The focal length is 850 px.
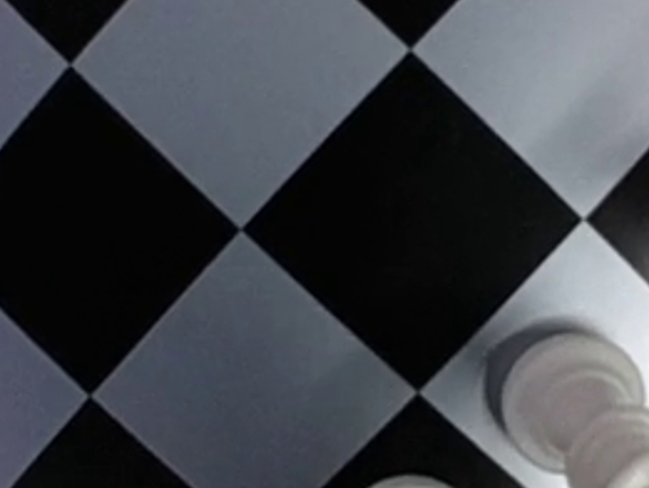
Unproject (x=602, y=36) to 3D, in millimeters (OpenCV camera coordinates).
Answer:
(36, -27, 104)

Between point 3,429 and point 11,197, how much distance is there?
3.3 centimetres

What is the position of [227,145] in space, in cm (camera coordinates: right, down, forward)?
(-1.2, -1.3, 10.8)

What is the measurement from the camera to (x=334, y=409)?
11.2 centimetres

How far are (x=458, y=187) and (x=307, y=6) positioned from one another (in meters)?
0.03

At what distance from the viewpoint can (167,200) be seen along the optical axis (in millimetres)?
109

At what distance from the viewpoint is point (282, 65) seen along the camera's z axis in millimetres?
106

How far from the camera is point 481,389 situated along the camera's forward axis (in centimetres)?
11.1

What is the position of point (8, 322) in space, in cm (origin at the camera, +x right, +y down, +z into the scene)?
(-4.4, 1.1, 11.2)

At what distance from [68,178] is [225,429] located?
39 mm

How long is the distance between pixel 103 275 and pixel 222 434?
27 millimetres

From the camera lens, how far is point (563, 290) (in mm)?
108

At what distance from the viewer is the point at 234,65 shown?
107 mm

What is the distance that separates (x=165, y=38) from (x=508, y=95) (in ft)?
0.15

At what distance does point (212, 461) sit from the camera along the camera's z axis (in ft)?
0.37

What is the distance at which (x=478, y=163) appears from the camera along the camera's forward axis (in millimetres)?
107

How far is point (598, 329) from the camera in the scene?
109 millimetres

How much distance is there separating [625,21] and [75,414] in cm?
9.1
